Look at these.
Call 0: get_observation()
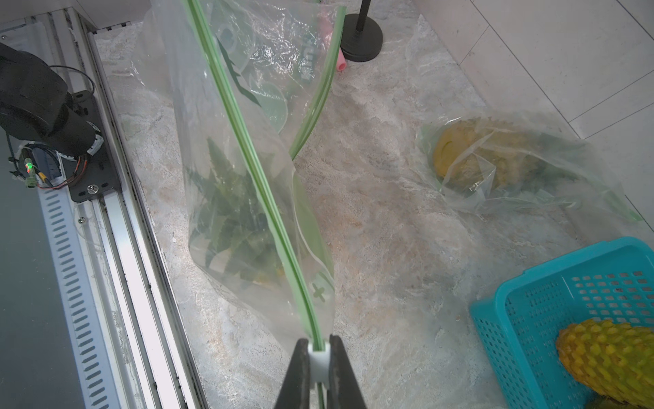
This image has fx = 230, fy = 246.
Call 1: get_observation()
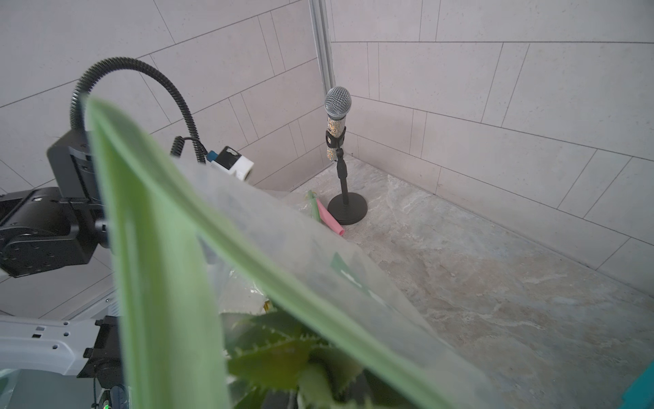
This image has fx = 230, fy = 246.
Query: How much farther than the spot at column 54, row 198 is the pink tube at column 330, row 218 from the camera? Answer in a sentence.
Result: It's 0.401 metres deeper.
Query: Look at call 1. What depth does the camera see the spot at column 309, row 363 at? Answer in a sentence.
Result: Its depth is about 0.074 metres.
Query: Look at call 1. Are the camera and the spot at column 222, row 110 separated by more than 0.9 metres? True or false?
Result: False.
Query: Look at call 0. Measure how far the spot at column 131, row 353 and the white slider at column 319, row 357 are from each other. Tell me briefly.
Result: roughly 0.404 metres
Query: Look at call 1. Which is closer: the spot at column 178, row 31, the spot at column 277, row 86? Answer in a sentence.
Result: That would be the spot at column 178, row 31.
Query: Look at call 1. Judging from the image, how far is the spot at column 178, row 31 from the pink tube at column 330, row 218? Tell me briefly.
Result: ~0.539 metres
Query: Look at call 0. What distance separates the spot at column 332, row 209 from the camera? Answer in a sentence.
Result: It's roughly 0.421 metres from the lens.
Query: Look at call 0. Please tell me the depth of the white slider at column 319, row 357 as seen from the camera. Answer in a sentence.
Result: Its depth is about 0.079 metres.
